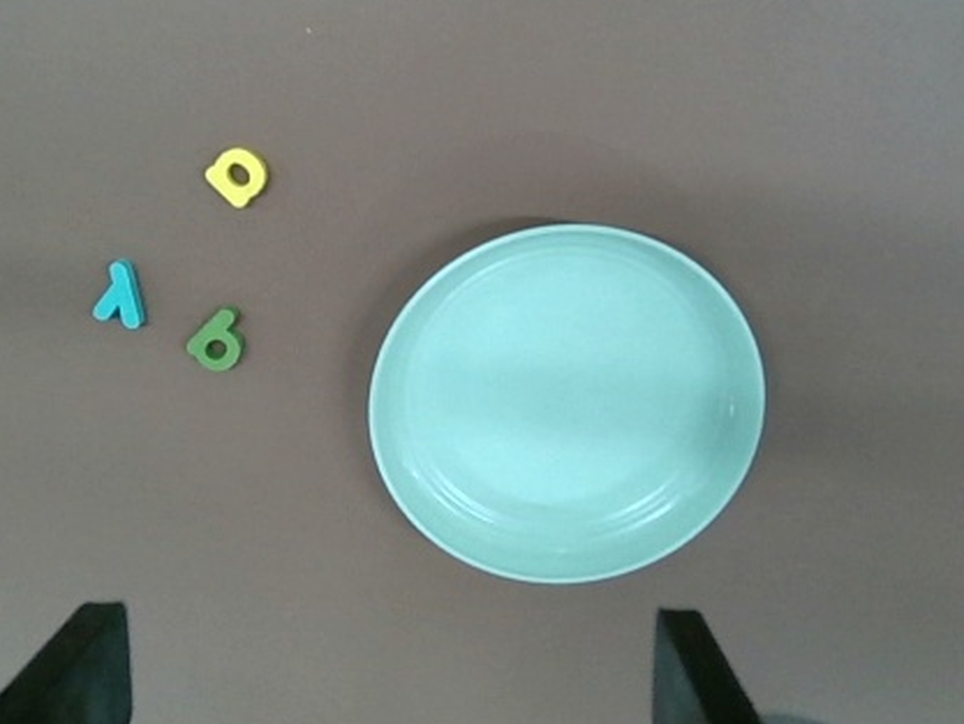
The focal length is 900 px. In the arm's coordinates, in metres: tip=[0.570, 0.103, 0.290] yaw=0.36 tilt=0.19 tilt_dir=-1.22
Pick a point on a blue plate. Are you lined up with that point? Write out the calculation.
Blue plate: pixel (569, 389)
Going straight down, the gripper lands at: (431, 241)
Error right in the picture ≈ 0.071 m
Error up in the picture ≈ -0.079 m
Picture right, in the arm's axes = (cos(yaw), sin(yaw)) = (cos(0.36), sin(0.36)) = (0.936, 0.352)
Picture up, in the arm's axes = (-sin(yaw), cos(yaw)) = (-0.352, 0.936)
Move = error right × picture right + error up × picture up = 0.071 × (0.936, 0.352) + (-0.079) × (-0.352, 0.936) = (0.094, -0.049) m
New position = tip + move = (0.570, 0.103) + (0.094, -0.049) = (0.664, 0.054) m
Distance to move = √(0.094² + (-0.049)²) = 0.106 m
Lined up (within 0.02 m)? 0.106 ≥ 0.02, so no
